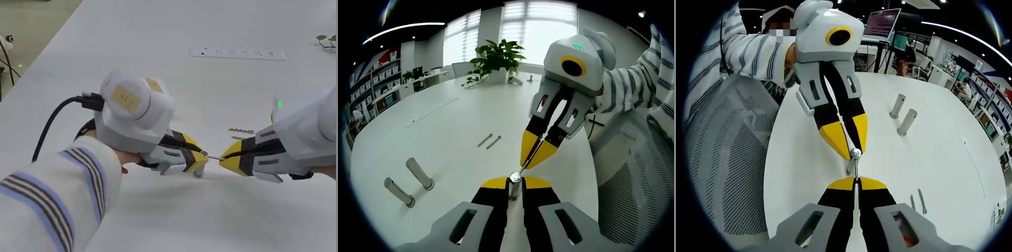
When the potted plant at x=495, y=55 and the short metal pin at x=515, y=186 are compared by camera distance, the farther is the potted plant.
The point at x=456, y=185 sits 152 mm from the camera.
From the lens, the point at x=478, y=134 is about 272 mm away.
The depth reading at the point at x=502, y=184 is 94 mm.
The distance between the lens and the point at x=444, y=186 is 145 mm.
